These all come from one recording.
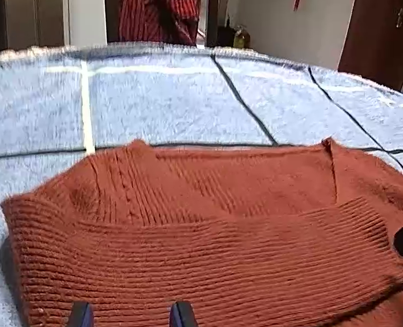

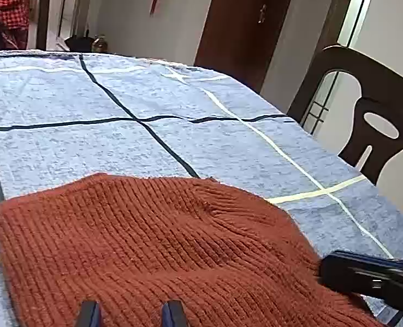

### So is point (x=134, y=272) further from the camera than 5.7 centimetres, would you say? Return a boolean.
True

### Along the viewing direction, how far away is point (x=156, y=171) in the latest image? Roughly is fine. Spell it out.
Twenty-nine centimetres.

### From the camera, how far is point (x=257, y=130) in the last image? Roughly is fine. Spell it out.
Forty-five centimetres.

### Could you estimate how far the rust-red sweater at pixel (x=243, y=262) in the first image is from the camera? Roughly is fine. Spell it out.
Eighteen centimetres.

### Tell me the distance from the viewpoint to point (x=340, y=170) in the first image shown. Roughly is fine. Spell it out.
Twenty-nine centimetres.

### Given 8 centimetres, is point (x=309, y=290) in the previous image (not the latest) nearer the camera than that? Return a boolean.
False

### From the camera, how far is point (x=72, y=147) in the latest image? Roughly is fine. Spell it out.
Twenty-eight centimetres.

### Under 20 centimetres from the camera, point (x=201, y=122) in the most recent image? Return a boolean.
False

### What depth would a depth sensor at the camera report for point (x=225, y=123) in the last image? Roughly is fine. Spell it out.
Forty-three centimetres.

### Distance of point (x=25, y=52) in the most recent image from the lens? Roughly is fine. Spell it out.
Forty-three centimetres.

